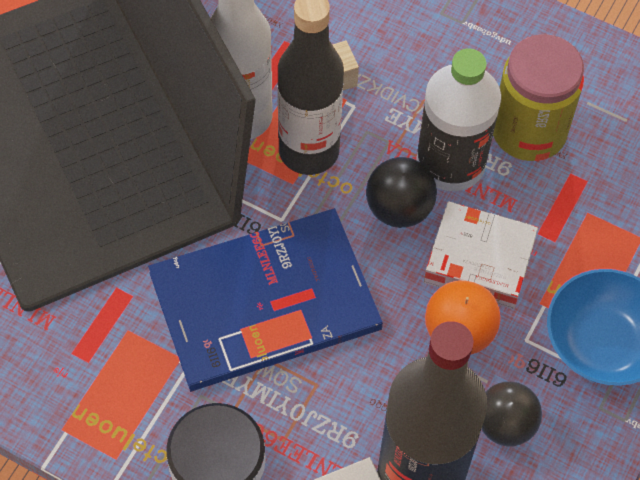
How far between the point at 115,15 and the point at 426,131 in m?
0.358

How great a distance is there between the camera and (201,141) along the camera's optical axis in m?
1.434

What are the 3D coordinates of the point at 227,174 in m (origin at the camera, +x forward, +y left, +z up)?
(1.392, 0.085, 0.060)

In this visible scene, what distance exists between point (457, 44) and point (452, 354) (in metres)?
0.564

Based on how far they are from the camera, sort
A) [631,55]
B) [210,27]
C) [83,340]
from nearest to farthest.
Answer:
1. [210,27]
2. [83,340]
3. [631,55]

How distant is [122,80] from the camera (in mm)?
1504

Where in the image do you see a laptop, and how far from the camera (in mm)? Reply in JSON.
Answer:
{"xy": [114, 139], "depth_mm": 1472}

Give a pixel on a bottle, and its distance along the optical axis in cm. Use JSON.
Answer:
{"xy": [434, 412], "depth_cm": 112.5}

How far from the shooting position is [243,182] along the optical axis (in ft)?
4.525

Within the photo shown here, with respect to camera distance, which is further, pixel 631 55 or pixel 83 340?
pixel 631 55

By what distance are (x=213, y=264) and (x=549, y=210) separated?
32.7 centimetres

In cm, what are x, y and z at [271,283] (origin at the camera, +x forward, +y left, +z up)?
(140.0, 4.5, -4.0)

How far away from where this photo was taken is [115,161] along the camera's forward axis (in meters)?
1.460

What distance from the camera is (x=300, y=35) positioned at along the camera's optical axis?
1299 millimetres

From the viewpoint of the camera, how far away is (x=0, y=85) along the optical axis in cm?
150.0

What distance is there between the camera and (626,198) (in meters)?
1.466

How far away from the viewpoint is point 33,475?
7.041ft

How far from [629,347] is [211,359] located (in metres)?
0.382
